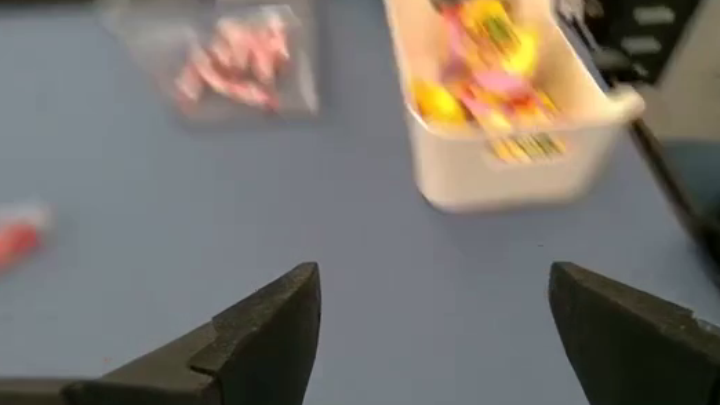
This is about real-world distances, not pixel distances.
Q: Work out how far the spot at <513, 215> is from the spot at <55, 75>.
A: 0.467 m
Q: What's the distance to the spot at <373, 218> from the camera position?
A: 0.321 m
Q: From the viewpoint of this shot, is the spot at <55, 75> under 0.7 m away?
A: yes
